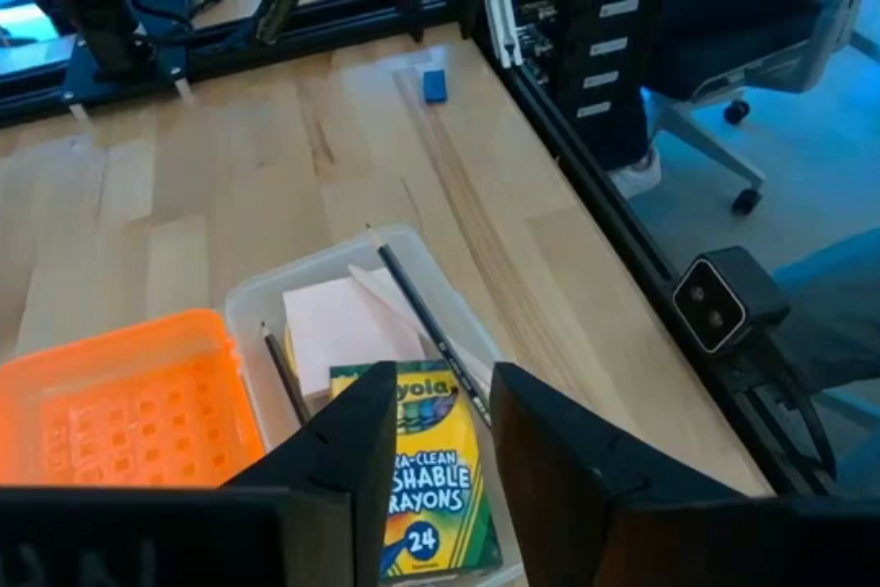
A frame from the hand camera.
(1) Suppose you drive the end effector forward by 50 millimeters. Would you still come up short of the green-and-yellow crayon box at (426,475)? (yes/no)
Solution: yes
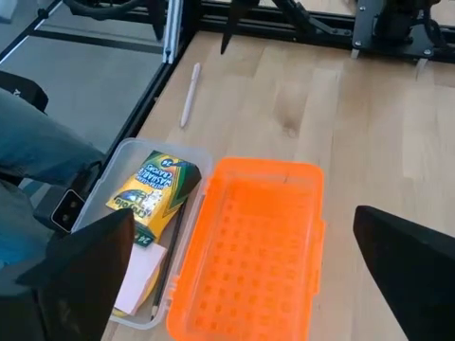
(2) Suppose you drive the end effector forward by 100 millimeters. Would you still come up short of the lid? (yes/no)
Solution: yes
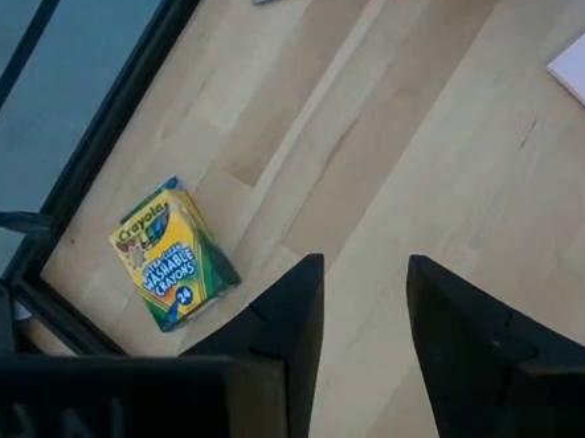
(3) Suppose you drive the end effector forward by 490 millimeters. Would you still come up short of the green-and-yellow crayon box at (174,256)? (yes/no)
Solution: no
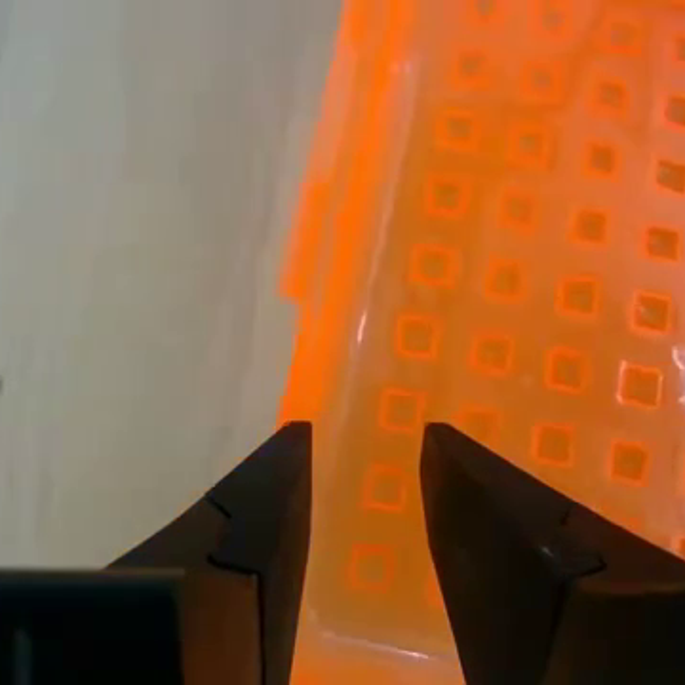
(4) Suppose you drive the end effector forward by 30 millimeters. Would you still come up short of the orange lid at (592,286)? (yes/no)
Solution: yes
